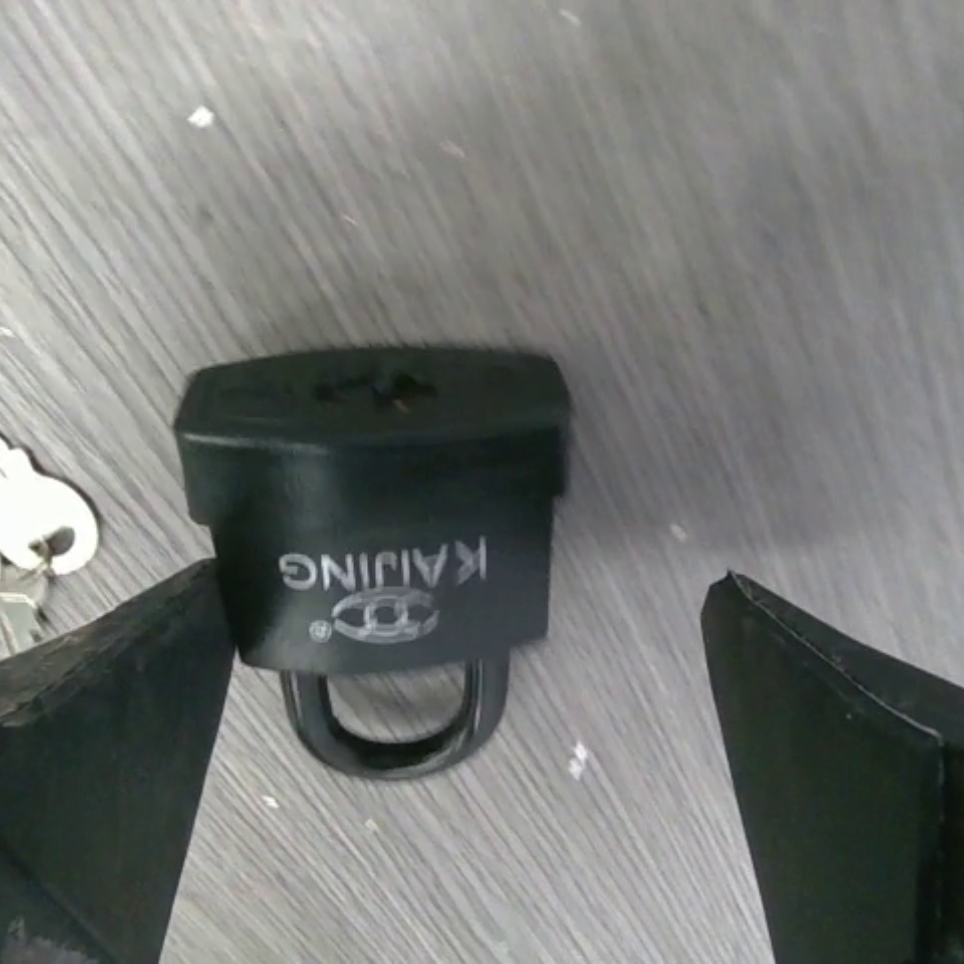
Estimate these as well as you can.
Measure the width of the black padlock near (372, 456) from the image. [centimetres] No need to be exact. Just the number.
5

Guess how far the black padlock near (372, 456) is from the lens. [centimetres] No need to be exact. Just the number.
12

